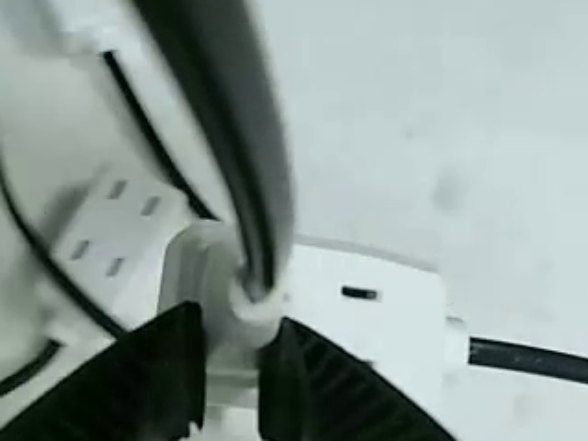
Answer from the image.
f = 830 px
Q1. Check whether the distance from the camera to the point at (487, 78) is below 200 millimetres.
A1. No

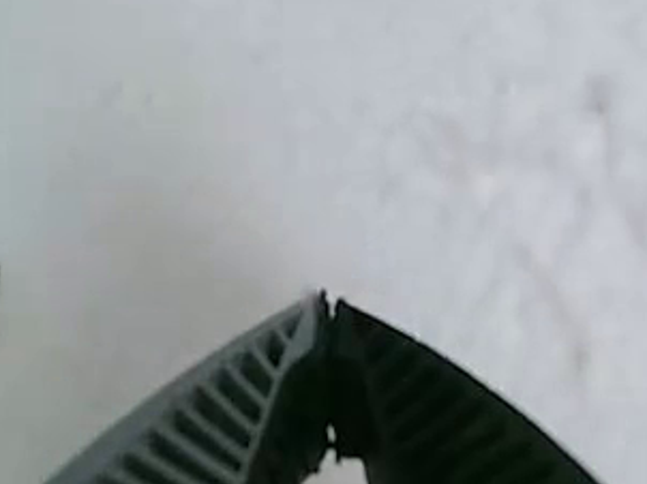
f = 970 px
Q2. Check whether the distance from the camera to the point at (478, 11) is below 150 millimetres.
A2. No

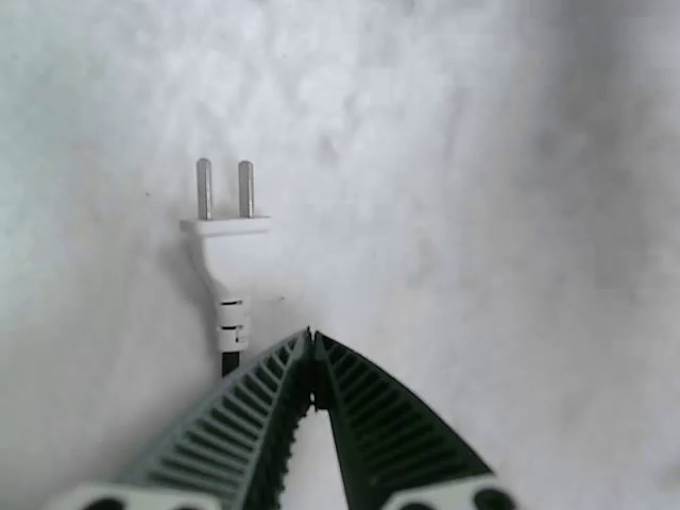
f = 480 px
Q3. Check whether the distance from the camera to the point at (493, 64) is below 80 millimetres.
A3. No

